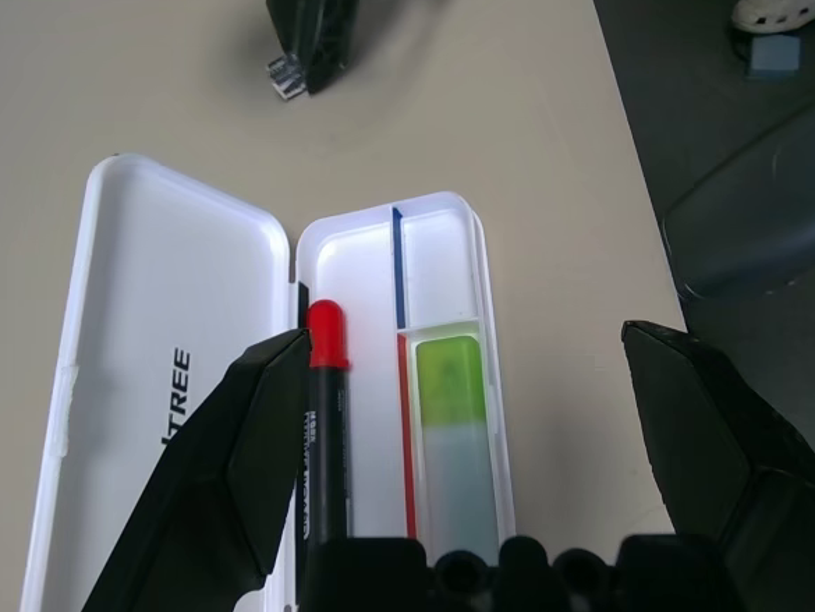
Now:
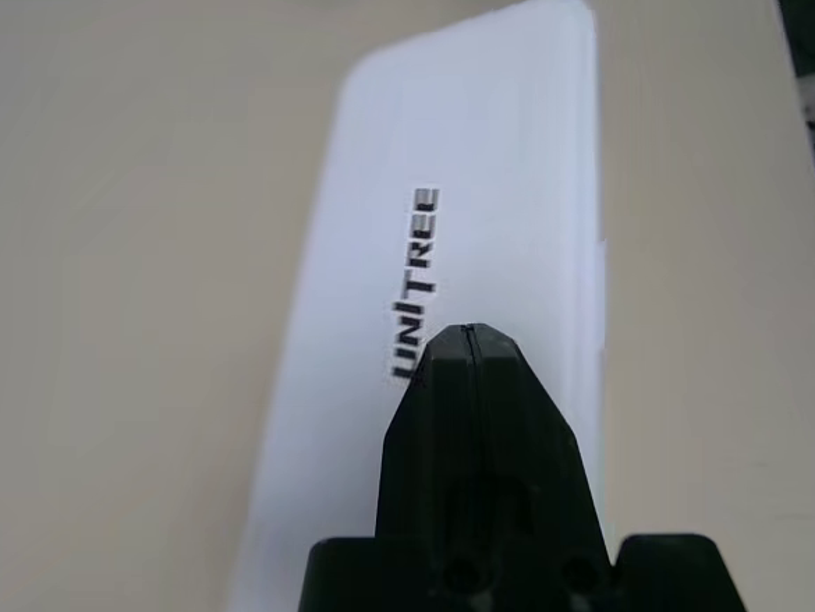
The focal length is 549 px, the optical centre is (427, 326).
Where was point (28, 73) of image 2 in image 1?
[45, 260]
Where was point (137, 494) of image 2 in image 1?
hidden
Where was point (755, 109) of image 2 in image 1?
[594, 178]
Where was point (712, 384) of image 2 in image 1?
[579, 423]
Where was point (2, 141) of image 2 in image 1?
[40, 323]
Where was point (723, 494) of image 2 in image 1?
[593, 507]
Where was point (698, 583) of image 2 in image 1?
on the gripper
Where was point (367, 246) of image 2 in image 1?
hidden
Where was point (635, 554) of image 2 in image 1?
on the gripper
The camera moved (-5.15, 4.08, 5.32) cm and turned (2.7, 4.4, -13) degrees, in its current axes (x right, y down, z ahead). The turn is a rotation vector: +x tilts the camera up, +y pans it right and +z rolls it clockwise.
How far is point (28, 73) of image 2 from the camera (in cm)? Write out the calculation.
In image 1: (45, 260)
Lens distortion: small
Without the rotation = (45, 260) rotated by (-2.7, -4.4, 13) degrees = (6, 190)
Parallax in y = 190 - 73 = 117 px
Pixels from centre = 190 - 326 = -136 px
Depth = (focal length * move down - pixels from centre * move ahead) / parallax = (549 * 4.08 - (-136) * 5.32) / 117 = (2239.92 - (-723.52)) / 117 = 2963.44 / 117 = 25.3 cm
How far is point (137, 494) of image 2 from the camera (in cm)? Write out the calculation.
In image 1: hidden, so can't triangulate
Depth by eye: about 16.3 cm
